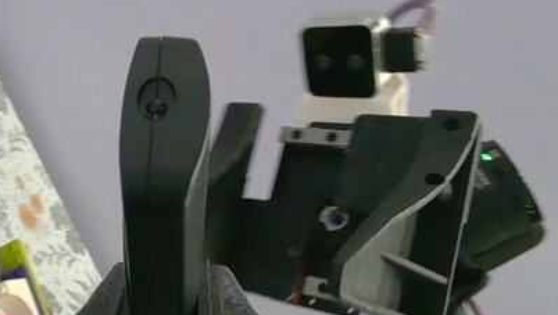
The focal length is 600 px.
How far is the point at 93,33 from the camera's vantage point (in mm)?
866

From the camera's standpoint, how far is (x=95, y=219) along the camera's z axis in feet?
2.92

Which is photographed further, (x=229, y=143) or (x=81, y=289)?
(x=81, y=289)

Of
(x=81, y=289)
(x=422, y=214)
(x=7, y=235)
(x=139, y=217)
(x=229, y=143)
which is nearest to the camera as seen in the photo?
(x=139, y=217)

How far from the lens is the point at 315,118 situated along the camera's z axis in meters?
0.35

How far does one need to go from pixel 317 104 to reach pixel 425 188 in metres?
0.11

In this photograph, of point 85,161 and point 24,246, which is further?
point 85,161

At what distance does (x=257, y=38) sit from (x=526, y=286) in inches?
19.66

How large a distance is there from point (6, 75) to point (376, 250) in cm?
81.0

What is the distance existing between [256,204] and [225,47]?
0.57 metres

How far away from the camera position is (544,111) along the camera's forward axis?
833 millimetres

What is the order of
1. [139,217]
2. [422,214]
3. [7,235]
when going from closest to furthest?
[139,217], [422,214], [7,235]

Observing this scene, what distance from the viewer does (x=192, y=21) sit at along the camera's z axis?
85.5cm

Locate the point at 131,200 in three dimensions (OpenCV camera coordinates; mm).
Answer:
(-22, 6, 84)

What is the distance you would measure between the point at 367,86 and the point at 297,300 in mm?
120

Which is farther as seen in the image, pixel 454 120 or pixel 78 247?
pixel 78 247

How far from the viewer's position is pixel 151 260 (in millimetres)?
91

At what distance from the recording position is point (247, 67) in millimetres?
855

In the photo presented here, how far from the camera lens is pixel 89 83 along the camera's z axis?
873 mm

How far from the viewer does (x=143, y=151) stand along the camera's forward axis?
0.09m

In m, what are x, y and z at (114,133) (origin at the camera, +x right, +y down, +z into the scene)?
(-0.249, -0.036, 0.879)

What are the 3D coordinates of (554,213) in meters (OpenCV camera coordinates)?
(0.356, 0.075, 0.844)

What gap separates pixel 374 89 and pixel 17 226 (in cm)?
56.1
